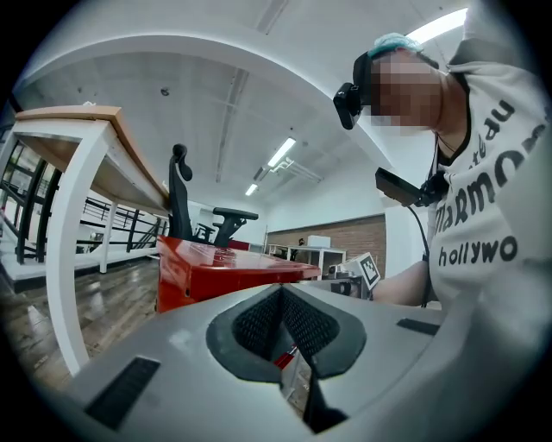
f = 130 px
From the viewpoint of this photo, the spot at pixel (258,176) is 4.12 m away.
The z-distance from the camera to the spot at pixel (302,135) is 2.93 m.
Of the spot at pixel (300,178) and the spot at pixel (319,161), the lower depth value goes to the spot at pixel (319,161).
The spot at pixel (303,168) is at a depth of 3.35 m.
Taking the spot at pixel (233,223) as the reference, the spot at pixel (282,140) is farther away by 2.54 m.
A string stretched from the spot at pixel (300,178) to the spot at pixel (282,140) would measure 1.59 m.
